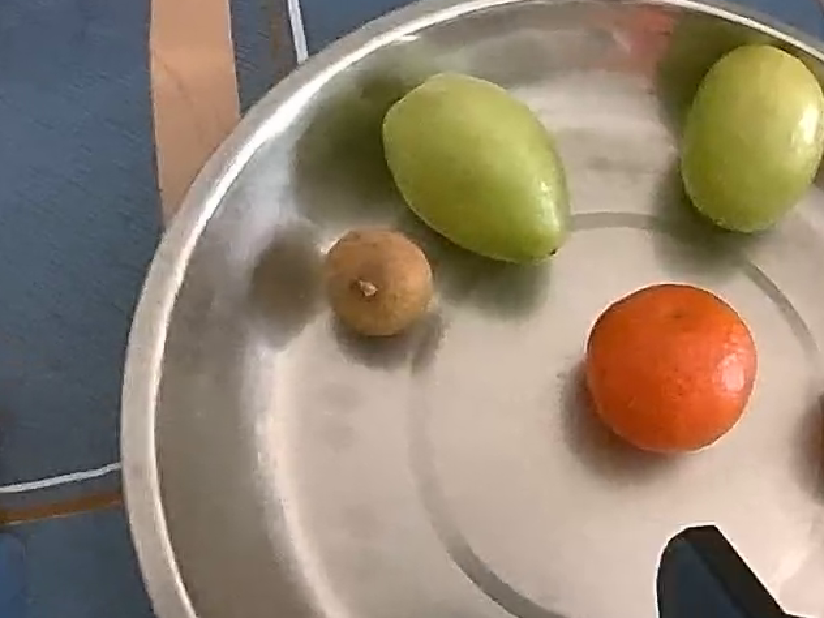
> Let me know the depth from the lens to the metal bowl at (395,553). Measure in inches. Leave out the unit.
6.8
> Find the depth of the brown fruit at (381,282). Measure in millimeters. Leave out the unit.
178
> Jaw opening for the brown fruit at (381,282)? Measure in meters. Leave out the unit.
0.025
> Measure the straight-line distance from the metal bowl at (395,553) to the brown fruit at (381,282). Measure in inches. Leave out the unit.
2.4
